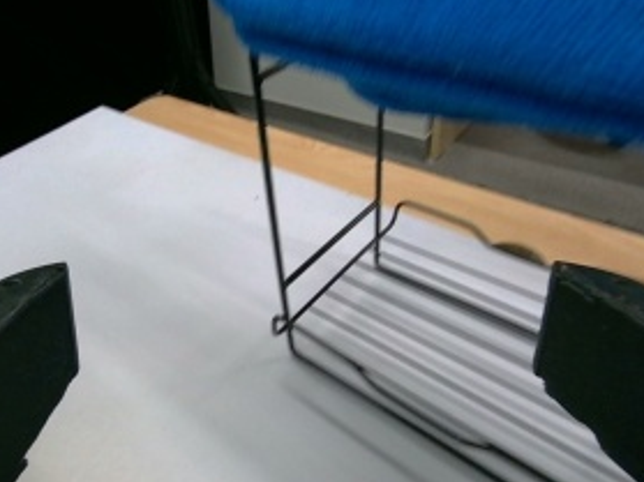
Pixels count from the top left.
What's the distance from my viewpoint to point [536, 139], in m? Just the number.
1.744

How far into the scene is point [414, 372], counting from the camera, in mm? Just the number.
326

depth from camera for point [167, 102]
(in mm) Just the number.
701

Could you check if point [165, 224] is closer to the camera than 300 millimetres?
No

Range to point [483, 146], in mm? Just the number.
1739

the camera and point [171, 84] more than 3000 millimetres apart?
No

